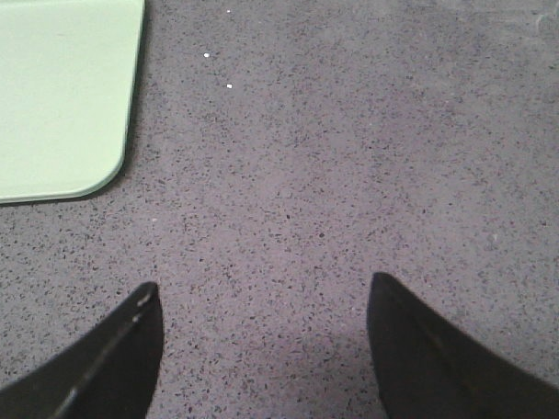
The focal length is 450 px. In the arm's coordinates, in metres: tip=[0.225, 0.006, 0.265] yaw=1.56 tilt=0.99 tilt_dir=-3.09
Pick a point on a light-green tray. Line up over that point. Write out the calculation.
Light-green tray: at (55, 50)
Where the gripper would land: below the picture
Error right in the picture ≈ -0.212 m
Error up in the picture ≈ 0.319 m
Picture right, in the arm's axes = (cos(yaw), sin(yaw)) = (cos(1.56), sin(1.56)) = (0.011, 1.000)
Picture up, in the arm's axes = (-sin(yaw), cos(yaw)) = (-1.000, 0.011)
Move = error right * picture right + error up * picture up = -0.212 * (0.011, 1.000) + 0.319 * (-1.000, 0.011) = (-0.321, -0.208) m
New position = tip + move = (0.225, 0.006) + (-0.321, -0.208) = (-0.096, -0.202) m
Distance to move = sqrt((-0.321)^2 + (-0.208)^2) = 0.382 m
Lined up before moving (within 0.02 m)? 0.382 >= 0.02, so no
